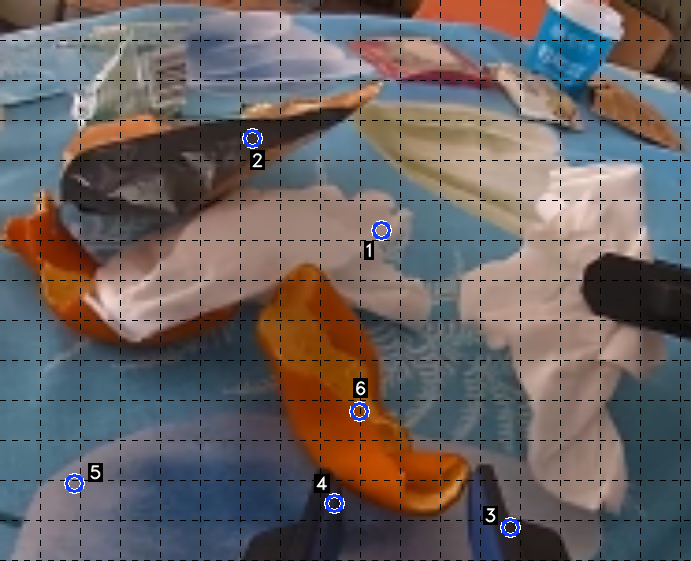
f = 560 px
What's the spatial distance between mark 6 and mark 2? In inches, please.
3 inches
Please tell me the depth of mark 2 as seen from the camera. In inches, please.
6 inches
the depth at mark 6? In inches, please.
5 inches
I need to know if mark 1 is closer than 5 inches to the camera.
No
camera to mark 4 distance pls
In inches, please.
4 inches
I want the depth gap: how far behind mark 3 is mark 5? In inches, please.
1 inch
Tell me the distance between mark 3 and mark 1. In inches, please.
4 inches
